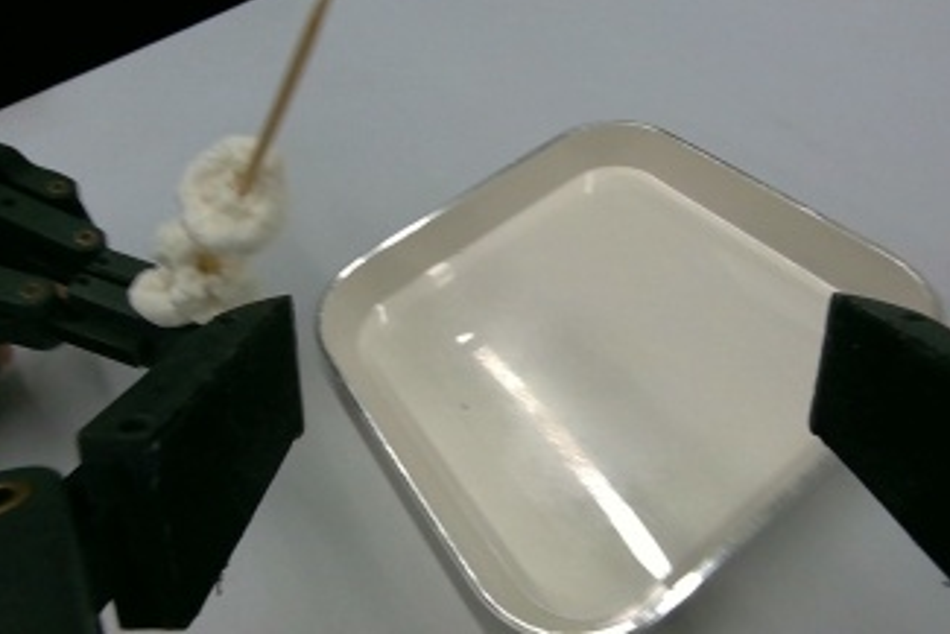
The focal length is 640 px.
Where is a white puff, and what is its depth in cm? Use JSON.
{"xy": [229, 217], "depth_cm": 14.0}
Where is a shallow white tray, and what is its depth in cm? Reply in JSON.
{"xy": [571, 334], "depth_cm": 20.9}
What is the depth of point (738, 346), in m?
0.194
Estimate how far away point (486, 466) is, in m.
0.185
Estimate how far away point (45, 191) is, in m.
0.182
